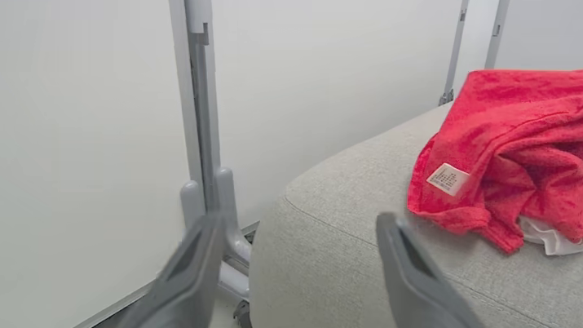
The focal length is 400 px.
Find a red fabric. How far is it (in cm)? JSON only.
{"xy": [531, 117], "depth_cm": 34.2}
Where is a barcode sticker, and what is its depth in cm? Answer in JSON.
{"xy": [448, 179], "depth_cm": 35.9}
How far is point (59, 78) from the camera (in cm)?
49.5
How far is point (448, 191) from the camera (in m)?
0.364
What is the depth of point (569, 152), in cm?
34.4
